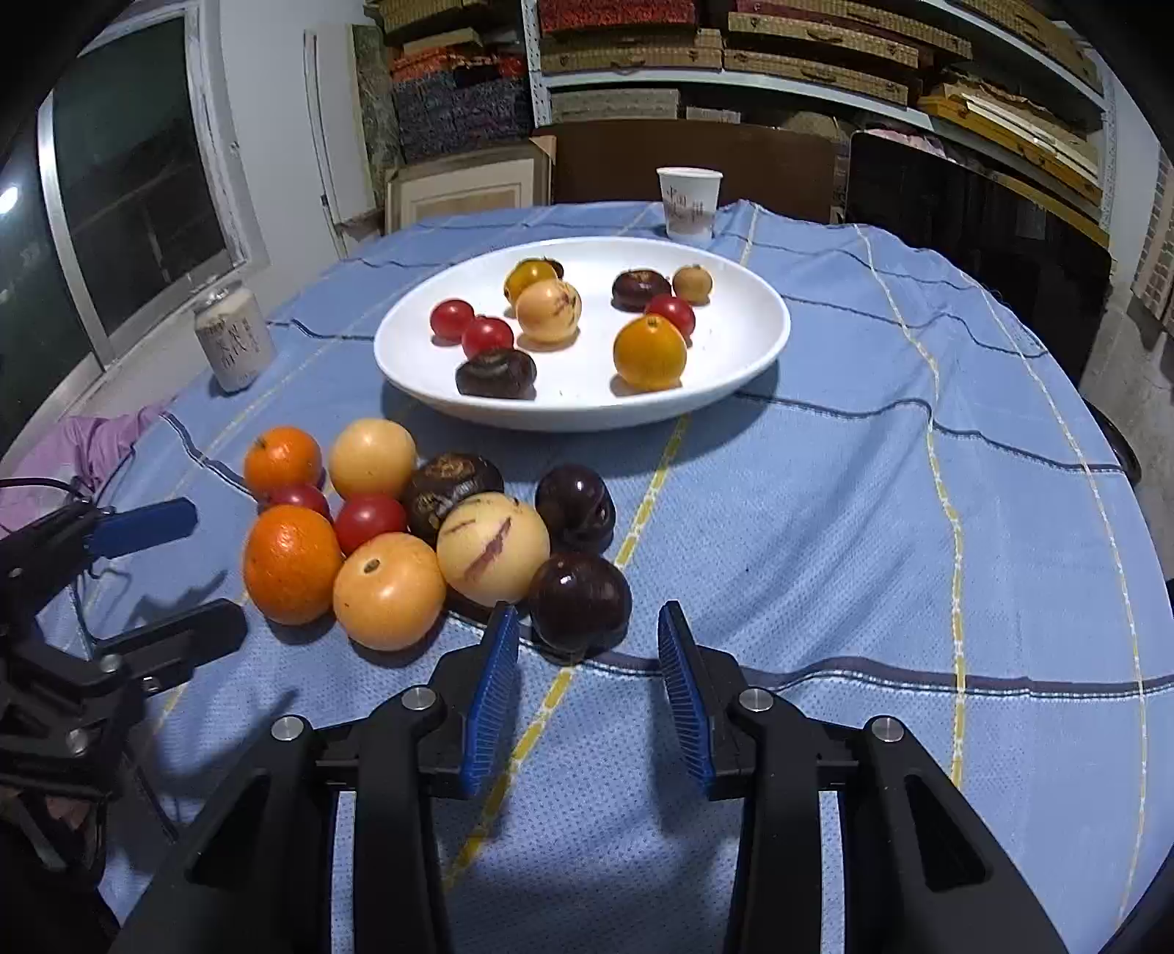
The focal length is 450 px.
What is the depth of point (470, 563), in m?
0.140
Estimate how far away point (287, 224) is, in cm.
98.8
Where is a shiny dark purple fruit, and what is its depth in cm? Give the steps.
Position in the image: (580, 602)
Opposite edges: (528, 595), (629, 618)
Apparent size = √((629 − 528)² + (618 − 595)²) = 104 px
Physical size ≈ 3.3 cm
Distance from the camera = focal length × physical size / apparent size = 450 × 3.3 / 104 = 14.3 cm
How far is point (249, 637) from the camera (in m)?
0.150
